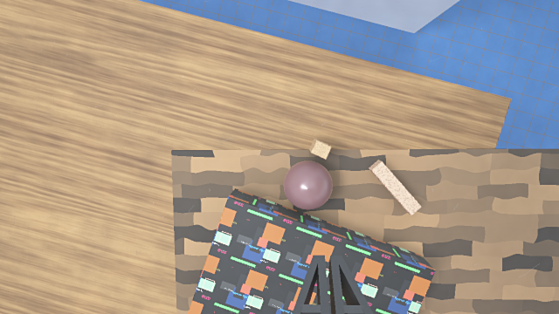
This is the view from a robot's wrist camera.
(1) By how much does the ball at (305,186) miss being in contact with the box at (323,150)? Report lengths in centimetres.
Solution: 0.9
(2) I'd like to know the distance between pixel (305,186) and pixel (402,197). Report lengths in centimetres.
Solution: 12.2
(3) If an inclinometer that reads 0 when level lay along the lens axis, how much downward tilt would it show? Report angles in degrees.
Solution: 84
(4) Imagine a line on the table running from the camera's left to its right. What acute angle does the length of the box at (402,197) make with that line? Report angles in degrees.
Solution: 48
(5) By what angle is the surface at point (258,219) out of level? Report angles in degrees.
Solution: 0
